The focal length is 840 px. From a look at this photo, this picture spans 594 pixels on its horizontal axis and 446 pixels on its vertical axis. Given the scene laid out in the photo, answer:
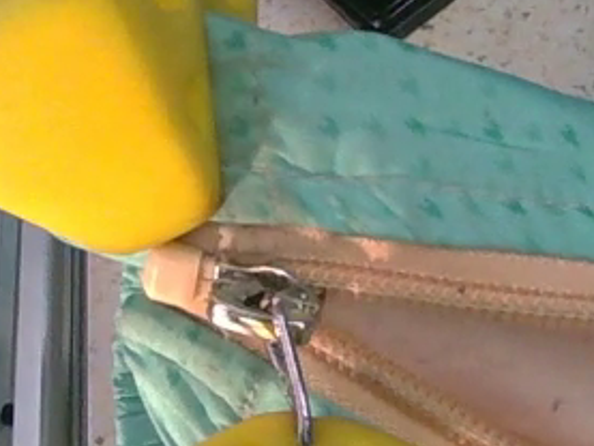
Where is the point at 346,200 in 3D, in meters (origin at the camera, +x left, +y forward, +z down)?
(-0.005, 0.093, -0.003)

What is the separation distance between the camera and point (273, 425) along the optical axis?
8.9cm

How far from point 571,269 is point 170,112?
0.164 ft

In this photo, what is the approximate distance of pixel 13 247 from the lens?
271 mm

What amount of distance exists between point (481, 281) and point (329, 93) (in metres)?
0.028

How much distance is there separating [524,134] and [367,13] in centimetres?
16.1

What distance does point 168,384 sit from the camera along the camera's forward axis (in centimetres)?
11.4

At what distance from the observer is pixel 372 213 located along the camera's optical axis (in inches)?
3.68

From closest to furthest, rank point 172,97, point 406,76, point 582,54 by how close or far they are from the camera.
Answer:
point 172,97 → point 406,76 → point 582,54

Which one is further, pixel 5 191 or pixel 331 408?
pixel 331 408

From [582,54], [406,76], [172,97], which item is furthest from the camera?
[582,54]

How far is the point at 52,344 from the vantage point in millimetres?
253

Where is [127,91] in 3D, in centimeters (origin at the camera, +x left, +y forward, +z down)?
(1.5, 7.5, -1.2)

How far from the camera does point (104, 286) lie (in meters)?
0.256

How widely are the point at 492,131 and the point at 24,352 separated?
0.635 feet

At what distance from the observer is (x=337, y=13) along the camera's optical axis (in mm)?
269

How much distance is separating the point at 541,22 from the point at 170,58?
19.6 centimetres

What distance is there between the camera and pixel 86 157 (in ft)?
0.264

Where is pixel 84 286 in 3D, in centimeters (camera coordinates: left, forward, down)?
(6.5, 25.8, 1.9)

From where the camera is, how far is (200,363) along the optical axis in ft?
0.350

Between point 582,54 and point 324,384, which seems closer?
point 324,384

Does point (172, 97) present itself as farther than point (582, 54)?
No
